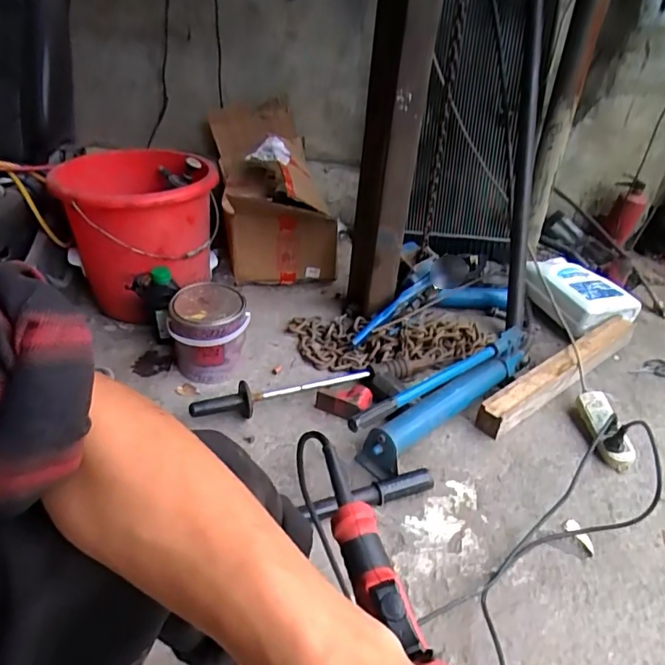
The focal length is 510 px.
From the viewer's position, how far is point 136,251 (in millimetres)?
1107

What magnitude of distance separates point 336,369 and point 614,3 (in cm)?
101.7

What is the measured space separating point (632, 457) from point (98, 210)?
3.812 feet

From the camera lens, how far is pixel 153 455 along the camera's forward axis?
253 mm

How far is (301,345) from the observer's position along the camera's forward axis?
1.243 metres

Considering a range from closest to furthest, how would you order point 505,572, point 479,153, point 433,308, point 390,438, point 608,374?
point 505,572, point 390,438, point 608,374, point 433,308, point 479,153

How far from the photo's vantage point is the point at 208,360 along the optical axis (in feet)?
3.561

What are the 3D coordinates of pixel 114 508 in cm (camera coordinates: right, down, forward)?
(-10.3, 8.3, 24.3)

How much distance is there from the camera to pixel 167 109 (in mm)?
1625

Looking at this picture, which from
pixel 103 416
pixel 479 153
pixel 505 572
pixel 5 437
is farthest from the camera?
pixel 479 153

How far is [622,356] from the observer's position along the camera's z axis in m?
1.258

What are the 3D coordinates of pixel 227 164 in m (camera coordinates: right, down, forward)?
(-0.344, -0.554, 1.687)

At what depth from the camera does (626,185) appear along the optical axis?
1486 mm

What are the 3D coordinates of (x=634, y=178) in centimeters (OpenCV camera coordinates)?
(86.6, -44.2, 147.2)

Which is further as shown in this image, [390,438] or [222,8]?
[222,8]

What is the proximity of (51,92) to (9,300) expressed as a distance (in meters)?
1.312

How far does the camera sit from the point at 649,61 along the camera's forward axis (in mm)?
1249

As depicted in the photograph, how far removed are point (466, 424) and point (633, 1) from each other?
1046 millimetres

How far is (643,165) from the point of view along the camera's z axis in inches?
57.13

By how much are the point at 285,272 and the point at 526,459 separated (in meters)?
0.802

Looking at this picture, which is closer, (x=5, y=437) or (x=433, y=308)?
(x=5, y=437)

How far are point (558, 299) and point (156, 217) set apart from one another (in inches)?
39.09
